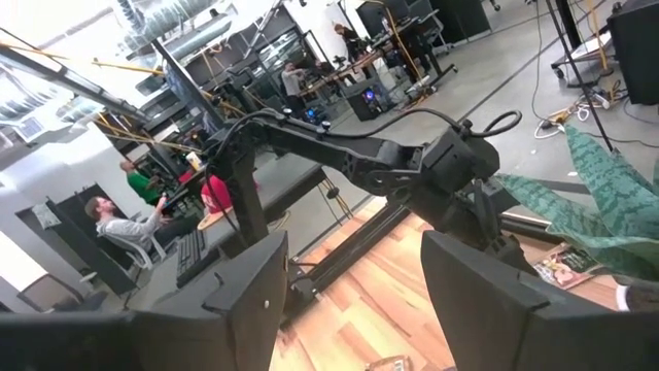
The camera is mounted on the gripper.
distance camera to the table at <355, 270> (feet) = 2.3
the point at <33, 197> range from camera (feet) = 13.9
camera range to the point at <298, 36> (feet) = 16.9
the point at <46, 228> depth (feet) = 14.0
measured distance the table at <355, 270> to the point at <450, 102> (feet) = 12.1
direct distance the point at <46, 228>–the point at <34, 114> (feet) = 4.7
